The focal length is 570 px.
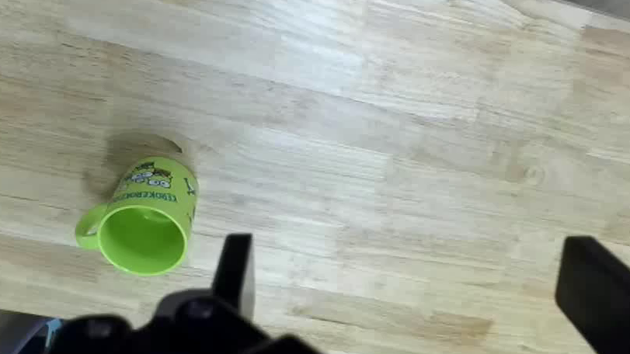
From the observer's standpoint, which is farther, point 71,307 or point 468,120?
point 71,307

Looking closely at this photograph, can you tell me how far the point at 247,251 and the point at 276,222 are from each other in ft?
1.682

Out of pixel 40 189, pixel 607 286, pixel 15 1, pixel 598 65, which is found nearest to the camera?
pixel 607 286

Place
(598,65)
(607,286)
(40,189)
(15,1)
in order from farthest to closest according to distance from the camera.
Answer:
(40,189)
(598,65)
(15,1)
(607,286)

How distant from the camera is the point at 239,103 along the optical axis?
57.5cm

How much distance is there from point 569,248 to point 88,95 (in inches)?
20.12

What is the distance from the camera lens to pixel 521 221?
0.668m

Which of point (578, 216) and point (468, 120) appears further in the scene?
point (578, 216)

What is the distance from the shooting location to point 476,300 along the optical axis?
73.0cm

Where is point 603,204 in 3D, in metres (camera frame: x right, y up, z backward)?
(0.330, -0.032, -0.660)

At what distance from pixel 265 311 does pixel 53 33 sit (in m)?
0.404

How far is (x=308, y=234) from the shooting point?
0.663 meters

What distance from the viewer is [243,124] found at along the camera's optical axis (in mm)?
587

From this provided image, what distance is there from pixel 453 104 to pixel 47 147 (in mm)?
422

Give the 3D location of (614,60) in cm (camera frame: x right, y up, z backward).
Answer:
(29.5, 11.5, -57.1)

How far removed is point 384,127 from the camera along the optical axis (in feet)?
1.959

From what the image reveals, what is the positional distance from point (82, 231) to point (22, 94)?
14.9cm

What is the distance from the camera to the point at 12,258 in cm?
66.0

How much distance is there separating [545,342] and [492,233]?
21.6cm

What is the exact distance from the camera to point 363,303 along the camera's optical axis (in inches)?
28.45

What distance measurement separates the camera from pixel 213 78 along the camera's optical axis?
560 millimetres

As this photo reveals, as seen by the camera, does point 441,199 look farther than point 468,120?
Yes

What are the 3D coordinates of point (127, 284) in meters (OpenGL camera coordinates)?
(-0.230, -0.132, -0.689)
